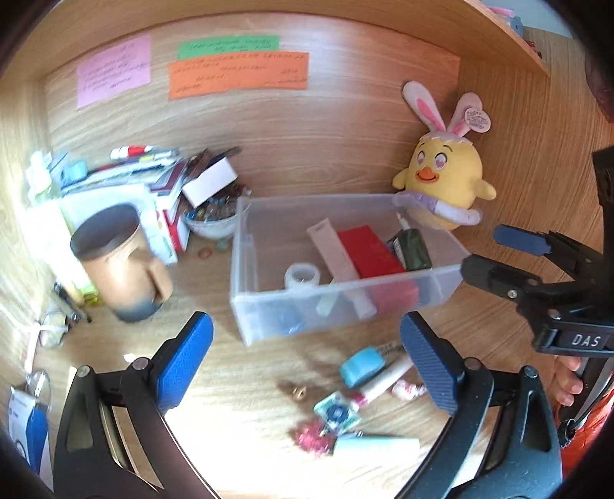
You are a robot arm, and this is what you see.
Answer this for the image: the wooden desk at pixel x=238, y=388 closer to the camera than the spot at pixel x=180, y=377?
No.
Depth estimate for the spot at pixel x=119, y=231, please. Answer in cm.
Close to 16.7 centimeters.
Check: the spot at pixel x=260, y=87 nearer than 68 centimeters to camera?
Yes.
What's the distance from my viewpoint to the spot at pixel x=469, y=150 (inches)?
I'd estimate 11.7 inches.
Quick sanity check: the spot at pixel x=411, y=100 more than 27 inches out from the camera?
No.
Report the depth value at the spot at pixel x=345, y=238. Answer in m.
Roughly 0.316 meters.
